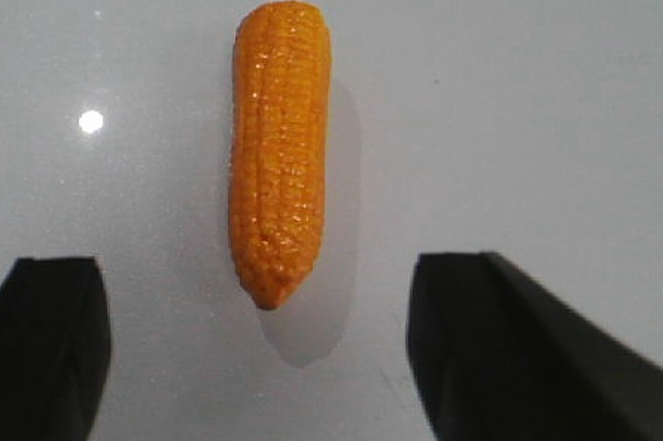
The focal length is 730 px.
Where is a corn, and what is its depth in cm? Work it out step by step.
Position in the image: (282, 43)
Opposite edges: (273, 307), (284, 2)
Apparent size = √((284 - 273)² + (307 - 2)²) = 305 px
True size ≈ 13.1 cm
Distance from the camera = focal length × true size / apparent size = 730 × 13.1 / 305 = 31.4 cm
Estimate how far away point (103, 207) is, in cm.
32.8
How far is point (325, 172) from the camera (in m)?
0.329
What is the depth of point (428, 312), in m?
0.100
